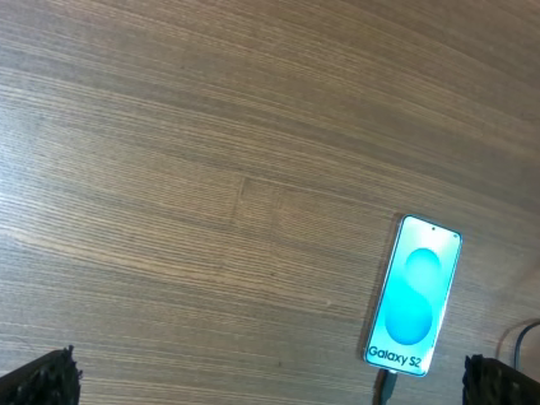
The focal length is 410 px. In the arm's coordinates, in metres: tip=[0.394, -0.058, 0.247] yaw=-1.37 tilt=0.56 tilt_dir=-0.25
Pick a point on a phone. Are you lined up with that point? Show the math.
Phone: pixel (410, 311)
Going straight down, the gripper lands at: (196, 282)
Gap right in the image ~ 0.201 m
Gap up in the image ~ -0.030 m
Image right, in the arm's axes = (cos(yaw), sin(yaw)) = (cos(-1.37), sin(-1.37)) = (0.199, -0.980)
Image up, in the arm's axes = (-sin(yaw), cos(yaw)) = (0.980, 0.199)
Move = gap right * image right + gap up * image up = 0.201 * (0.199, -0.980) + (-0.030) * (0.980, 0.199) = (0.011, -0.203) m
Goal = tip + move = (0.394, -0.058) + (0.011, -0.203) = (0.405, -0.261) m
Distance to move = sqrt(0.011**2 + (-0.203)**2) = 0.203 m
Lined up (within 0.02 m)? 0.203 >= 0.02, so no
